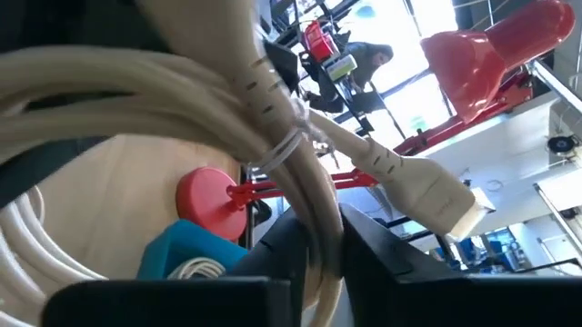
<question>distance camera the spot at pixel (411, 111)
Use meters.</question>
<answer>3.990 metres</answer>
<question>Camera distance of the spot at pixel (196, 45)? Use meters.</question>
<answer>0.067 metres</answer>
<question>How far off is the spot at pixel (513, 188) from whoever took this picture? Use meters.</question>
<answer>4.690 metres</answer>
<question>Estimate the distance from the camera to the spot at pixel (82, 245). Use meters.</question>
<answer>0.343 metres</answer>
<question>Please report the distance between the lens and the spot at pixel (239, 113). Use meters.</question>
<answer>0.075 metres</answer>
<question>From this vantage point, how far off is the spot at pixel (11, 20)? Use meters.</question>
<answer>0.091 metres</answer>
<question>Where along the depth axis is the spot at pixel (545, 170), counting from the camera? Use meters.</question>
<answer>4.521 metres</answer>
